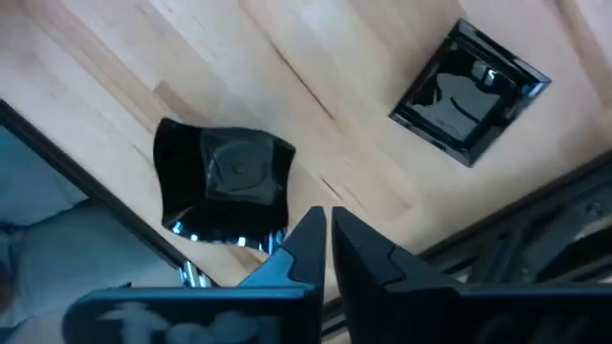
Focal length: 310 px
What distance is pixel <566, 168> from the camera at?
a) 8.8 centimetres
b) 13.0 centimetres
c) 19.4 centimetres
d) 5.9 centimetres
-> c)
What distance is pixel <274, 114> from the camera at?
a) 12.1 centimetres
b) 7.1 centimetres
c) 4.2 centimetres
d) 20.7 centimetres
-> d)
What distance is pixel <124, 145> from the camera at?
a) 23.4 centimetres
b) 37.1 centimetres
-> a)
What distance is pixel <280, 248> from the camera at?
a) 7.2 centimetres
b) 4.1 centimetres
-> a)
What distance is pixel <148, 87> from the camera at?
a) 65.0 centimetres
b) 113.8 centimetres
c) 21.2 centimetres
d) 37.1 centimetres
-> c)
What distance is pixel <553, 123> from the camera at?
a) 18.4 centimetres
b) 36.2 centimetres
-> a)
